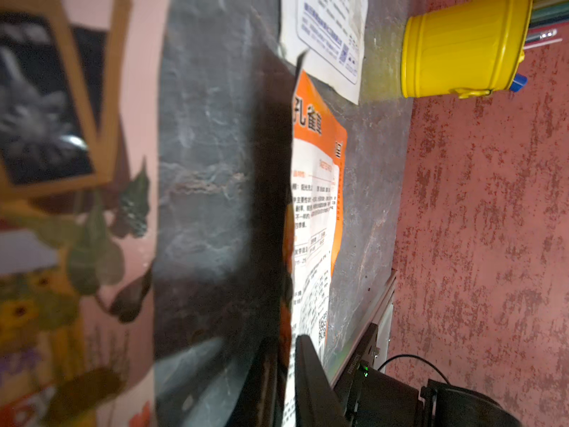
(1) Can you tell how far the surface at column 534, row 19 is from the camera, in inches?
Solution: about 9.3 inches
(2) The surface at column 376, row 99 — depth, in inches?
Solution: about 9.0 inches
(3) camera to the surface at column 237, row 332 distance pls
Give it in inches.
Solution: about 3.9 inches
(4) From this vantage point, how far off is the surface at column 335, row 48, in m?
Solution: about 0.136 meters
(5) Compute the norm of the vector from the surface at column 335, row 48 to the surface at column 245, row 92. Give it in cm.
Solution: about 8.2 centimeters
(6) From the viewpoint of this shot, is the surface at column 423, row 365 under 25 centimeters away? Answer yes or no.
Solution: no
